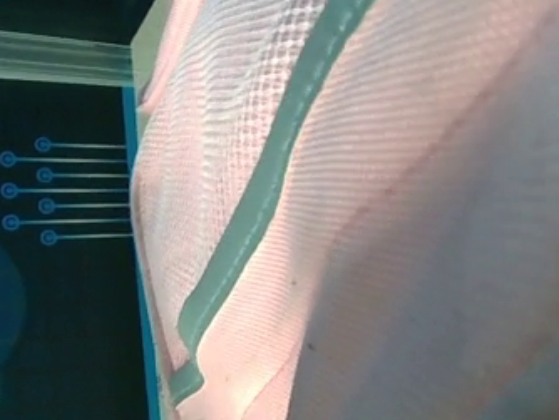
Find the distance between point (92,183) and the camera. 79.5 centimetres.
Tell me the distance from the viewpoint to point (86,300). 76.5 centimetres.
At what distance from the camera does point (47,178) appear? 77.3 centimetres.
What is the Euclidean distance between point (92,183) and point (76,49)? 15.8 centimetres.
Estimate how far from the lens point (76,49) is. 79.1 centimetres.
Checking: how far is point (35,358) from my camera right now? 72.8 centimetres.
